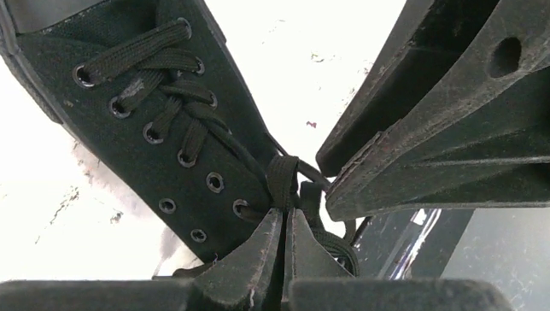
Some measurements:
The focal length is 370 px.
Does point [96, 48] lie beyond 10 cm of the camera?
yes
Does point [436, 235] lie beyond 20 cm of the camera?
yes
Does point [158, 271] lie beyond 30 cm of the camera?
no
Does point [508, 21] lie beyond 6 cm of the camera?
yes
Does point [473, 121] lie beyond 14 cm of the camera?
no
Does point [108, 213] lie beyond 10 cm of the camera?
yes
